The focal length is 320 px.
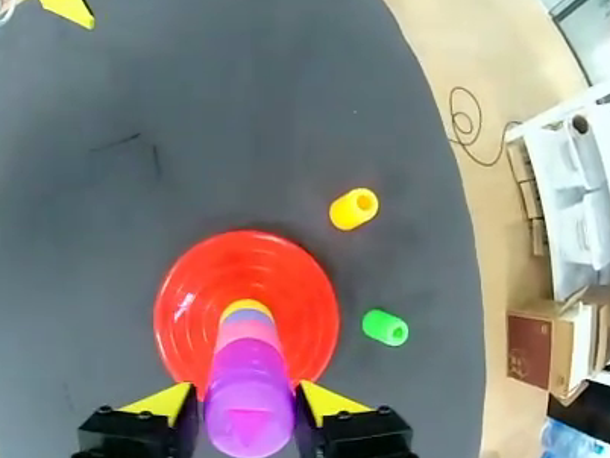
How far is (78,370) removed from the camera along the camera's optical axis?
0.249 m

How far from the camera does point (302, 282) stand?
0.922 ft

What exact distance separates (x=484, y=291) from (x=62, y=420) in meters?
1.449

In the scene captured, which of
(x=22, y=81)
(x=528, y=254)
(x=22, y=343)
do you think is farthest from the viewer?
(x=528, y=254)

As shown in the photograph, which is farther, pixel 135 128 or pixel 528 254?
pixel 528 254

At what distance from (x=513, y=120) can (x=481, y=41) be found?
506 mm

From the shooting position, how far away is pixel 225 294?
265 mm

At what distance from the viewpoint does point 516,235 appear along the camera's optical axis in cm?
128.3

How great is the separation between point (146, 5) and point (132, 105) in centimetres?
16.8

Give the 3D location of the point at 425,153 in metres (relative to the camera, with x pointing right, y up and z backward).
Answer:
(0.139, 0.088, -0.343)

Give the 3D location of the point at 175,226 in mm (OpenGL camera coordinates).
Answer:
(-122, 4, -287)

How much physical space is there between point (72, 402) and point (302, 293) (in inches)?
11.09

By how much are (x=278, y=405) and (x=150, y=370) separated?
9.15 inches

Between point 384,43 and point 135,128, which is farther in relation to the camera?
point 384,43

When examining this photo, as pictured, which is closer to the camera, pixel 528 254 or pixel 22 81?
pixel 22 81

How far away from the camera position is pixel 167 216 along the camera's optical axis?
11.31 inches

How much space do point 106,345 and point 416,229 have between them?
342 millimetres

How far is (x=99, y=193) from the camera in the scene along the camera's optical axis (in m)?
0.277

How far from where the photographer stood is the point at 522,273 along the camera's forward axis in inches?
50.04

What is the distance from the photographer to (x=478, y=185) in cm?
126.8

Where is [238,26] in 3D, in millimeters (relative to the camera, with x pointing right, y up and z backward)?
(-68, 247, -326)

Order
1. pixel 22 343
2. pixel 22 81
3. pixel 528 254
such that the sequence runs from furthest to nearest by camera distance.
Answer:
pixel 528 254 → pixel 22 81 → pixel 22 343

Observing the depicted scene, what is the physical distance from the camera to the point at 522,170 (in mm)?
1308
